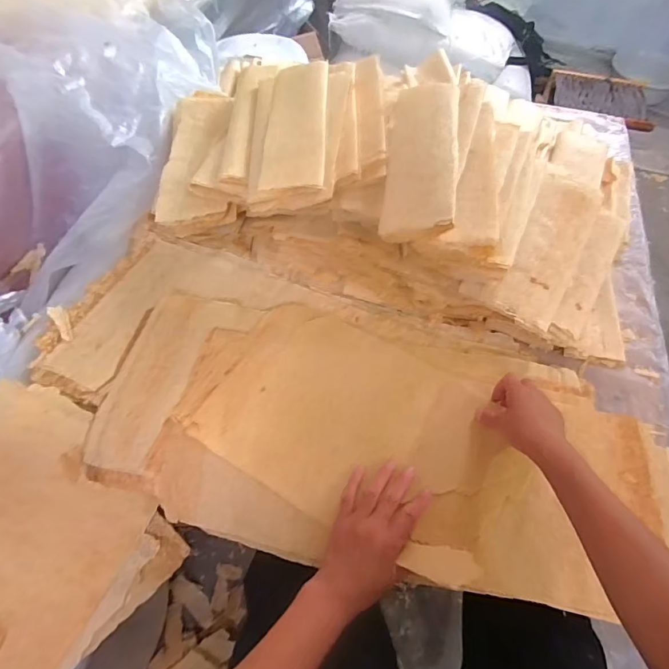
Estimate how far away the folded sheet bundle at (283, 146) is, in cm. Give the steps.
Opposite edges: (315, 61), (281, 209)
Actual size ≈ 23.3 cm
Apparent size = √((315 − 281)² + (209 − 61)²) = 152 px
Focal length ≈ 430 px
Distance from the camera = focal length × actual size / apparent size = 430 × 23.3 / 152 = 65.9 cm
